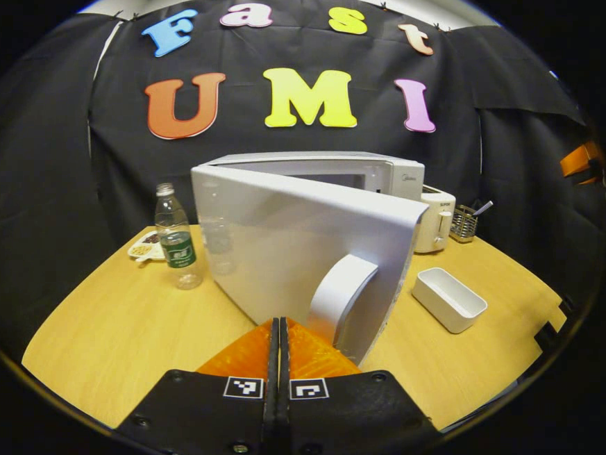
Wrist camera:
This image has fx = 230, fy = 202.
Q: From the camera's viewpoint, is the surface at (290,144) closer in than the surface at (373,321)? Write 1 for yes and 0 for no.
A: 0
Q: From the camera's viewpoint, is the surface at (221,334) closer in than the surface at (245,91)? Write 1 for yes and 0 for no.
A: 1
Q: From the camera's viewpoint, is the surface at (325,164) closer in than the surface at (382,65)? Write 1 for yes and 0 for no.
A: 1
